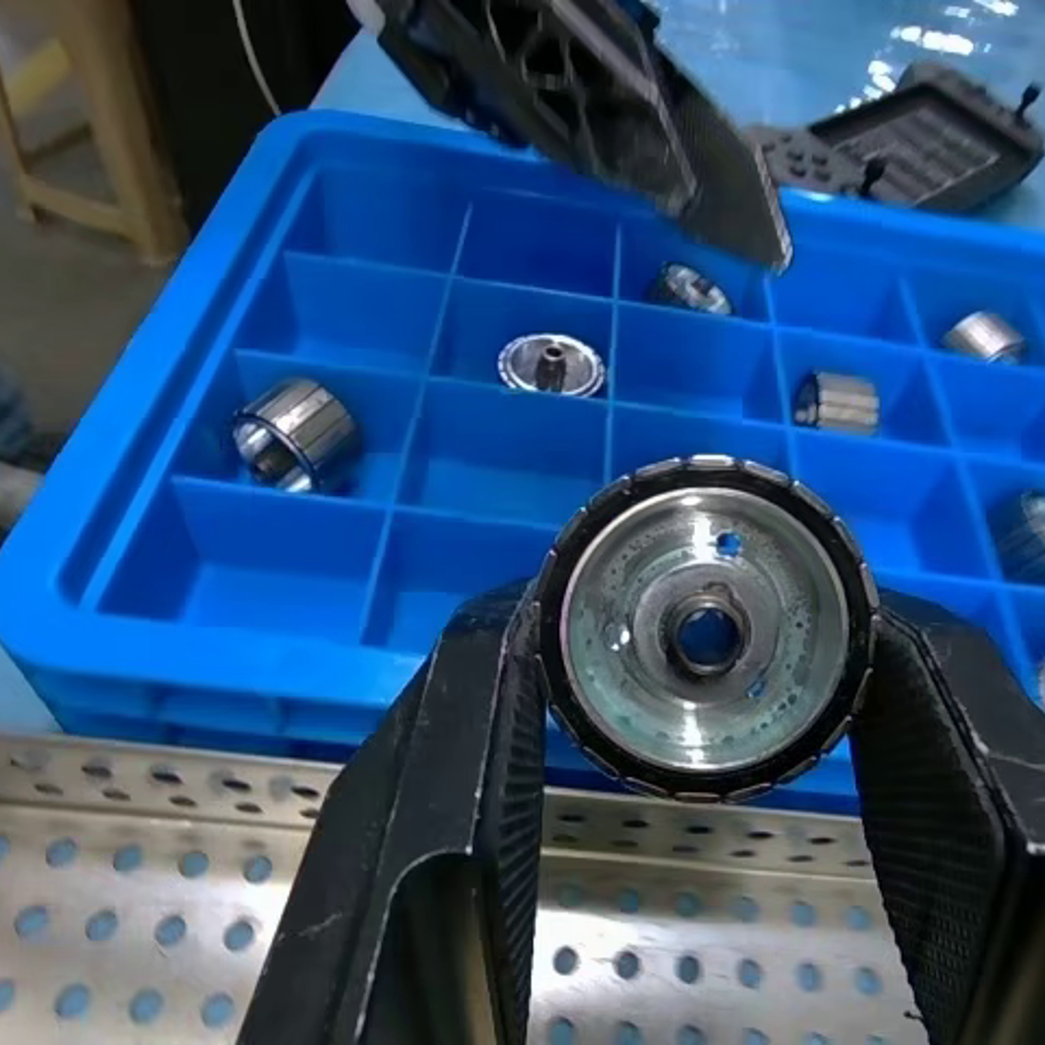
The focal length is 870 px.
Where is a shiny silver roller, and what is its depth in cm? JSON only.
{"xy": [294, 436], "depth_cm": 22.9}
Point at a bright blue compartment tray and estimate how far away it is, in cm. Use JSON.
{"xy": [183, 604], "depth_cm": 21.4}
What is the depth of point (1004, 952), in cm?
6.2
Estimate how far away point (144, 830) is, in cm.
18.5
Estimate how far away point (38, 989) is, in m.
0.17
